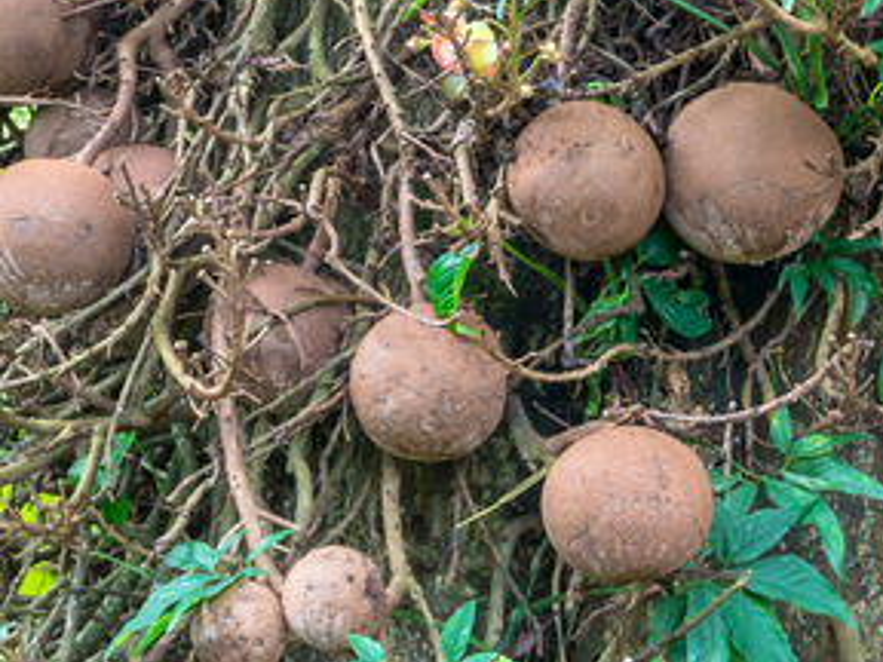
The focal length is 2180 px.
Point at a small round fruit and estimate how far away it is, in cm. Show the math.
Position in the image: (749, 173)
Edges: (672, 225), (823, 124)
Apparent size = √((823 - 672)² + (225 - 124)²) = 182 px
Physical size ≈ 17.7 cm
Distance = focal length · physical size / apparent size = 2180 · 17.7 / 182 = 212.0 cm
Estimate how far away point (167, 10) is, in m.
2.52
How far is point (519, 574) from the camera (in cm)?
236.4
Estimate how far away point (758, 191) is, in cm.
211.4
